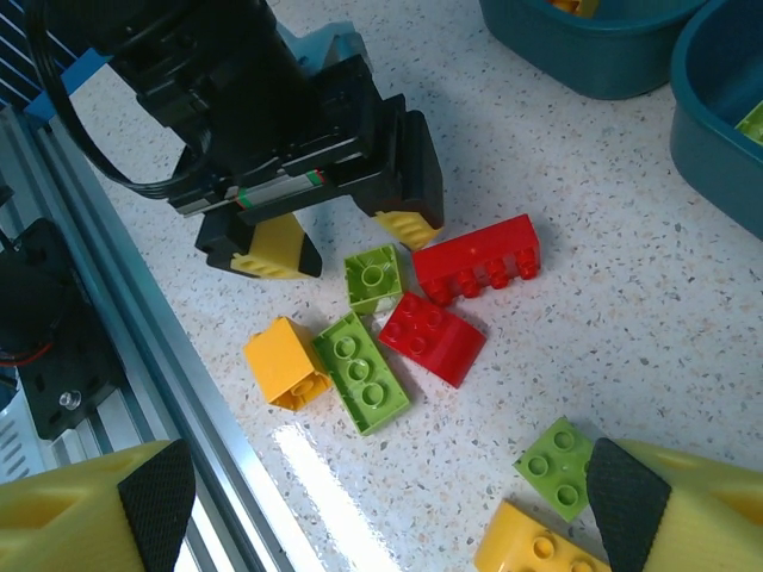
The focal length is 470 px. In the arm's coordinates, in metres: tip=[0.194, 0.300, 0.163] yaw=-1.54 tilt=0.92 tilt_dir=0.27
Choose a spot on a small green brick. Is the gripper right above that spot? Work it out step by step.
Small green brick: at (554, 465)
Spot straight below the gripper: (486, 484)
Gap right in the picture ≈ 0.032 m
Gap up in the picture ≈ 0.007 m
Picture right, in the arm's axes = (cos(yaw), sin(yaw)) = (cos(-1.54), sin(-1.54)) = (0.031, -1.000)
Picture up, in the arm's axes = (-sin(yaw), cos(yaw)) = (1.000, 0.031)
Move = gap right × picture right + gap up × picture up = 0.032 × (0.031, -1.000) + 0.007 × (1.000, 0.031) = (0.008, -0.032) m
New position = tip + move = (0.194, 0.300) + (0.008, -0.032) = (0.202, 0.268) m
Distance to move = √(0.008² + (-0.032)²) = 0.033 m
Lined up (within 0.02 m)? 0.033 ≥ 0.02, so no
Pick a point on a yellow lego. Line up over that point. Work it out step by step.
Yellow lego: at (281, 358)
Spot straight below the gripper: (486, 484)
Gap right in the picture ≈ -0.099 m
Gap up in the picture ≈ 0.065 m
Picture right, in the arm's axes = (cos(yaw), sin(yaw)) = (cos(-1.54), sin(-1.54)) = (0.031, -1.000)
Picture up, in the arm's axes = (-sin(yaw), cos(yaw)) = (1.000, 0.031)
Move = gap right × picture right + gap up × picture up = -0.099 × (0.031, -1.000) + 0.065 × (1.000, 0.031) = (0.062, 0.101) m
New position = tip + move = (0.194, 0.300) + (0.062, 0.101) = (0.256, 0.401) m
Distance to move = √(0.062² + 0.101²) = 0.119 m
Already lined up (within 0.02 m)? 0.119 ≥ 0.02, so no
